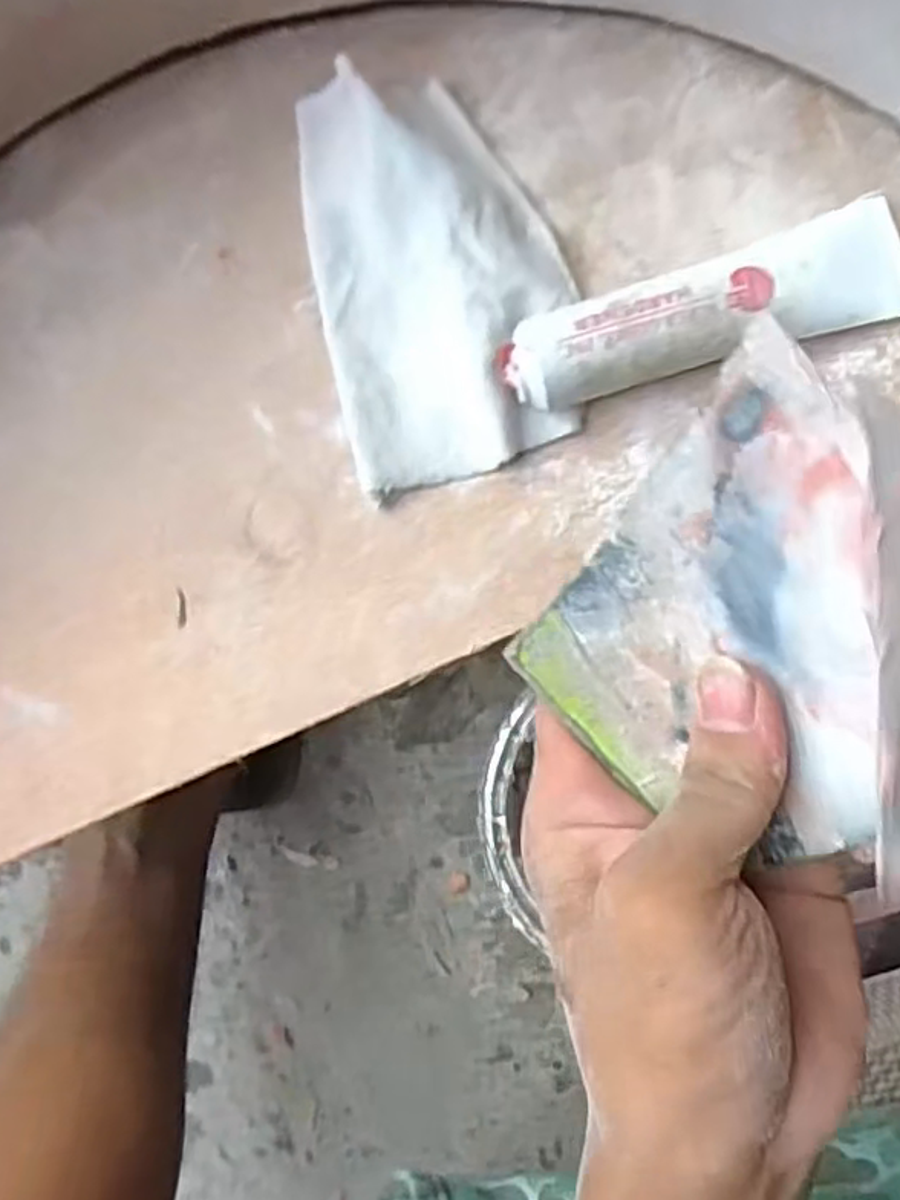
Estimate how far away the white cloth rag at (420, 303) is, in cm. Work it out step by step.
Edge pixels: (343, 54), (441, 484)
Real span ≈ 17.9 cm
Span in the image = √((441 - 343)² + (484 - 54)²) = 441 px
Focal length ≈ 920 px
Depth = focal length × real span / span in the image = 920 × 17.9 / 441 = 37.3 cm
